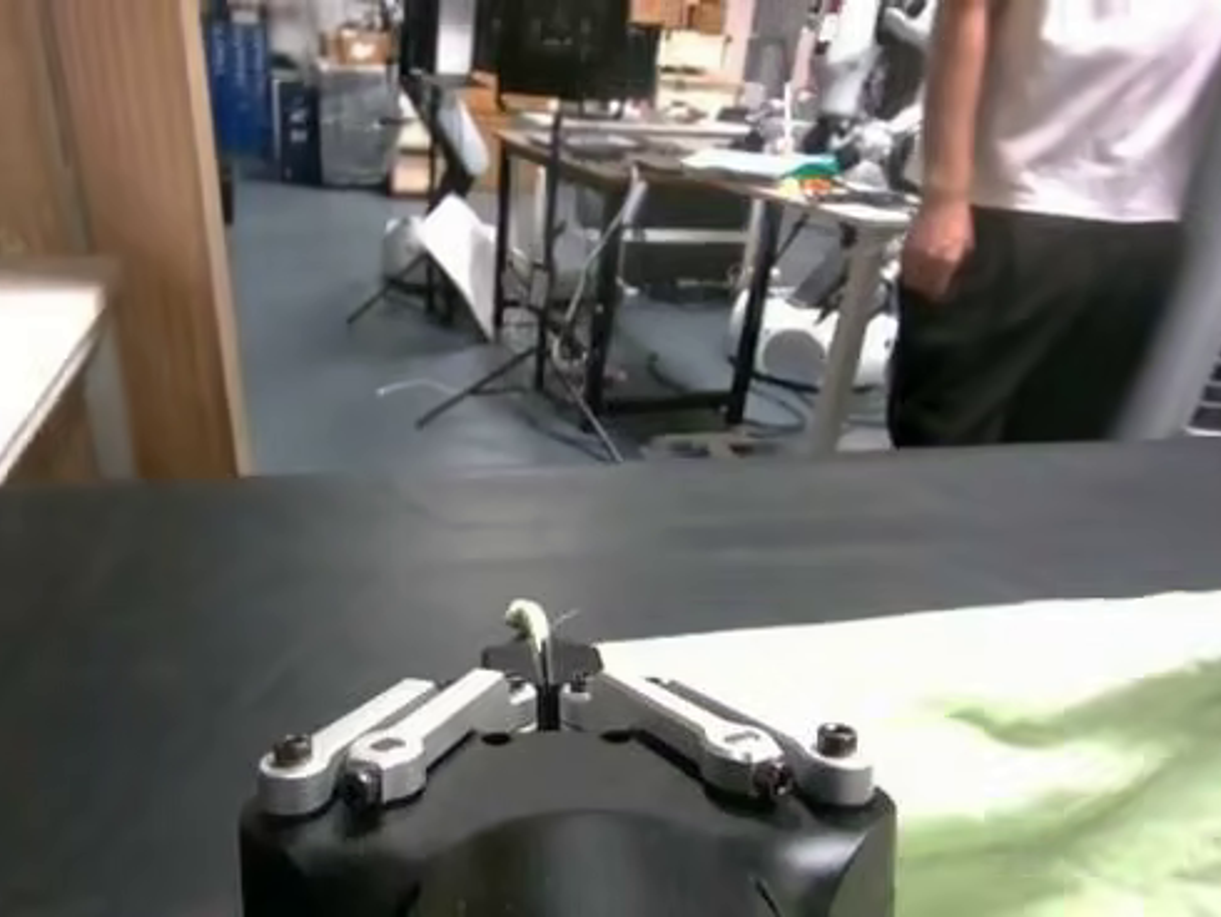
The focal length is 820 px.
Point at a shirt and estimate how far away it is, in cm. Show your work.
Position in the image: (1100, 66)
Edge pixels: (984, 89), (1205, 114)
Apparent size = √((1205 − 984)² + (114 − 89)²) = 222 px
True size ≈ 28.9 cm
Depth = focal length × true size ÷ apparent size = 820 × 28.9 ÷ 222 = 106.7 cm
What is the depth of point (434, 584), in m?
0.421
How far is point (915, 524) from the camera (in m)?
0.506
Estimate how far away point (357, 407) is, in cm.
257.9
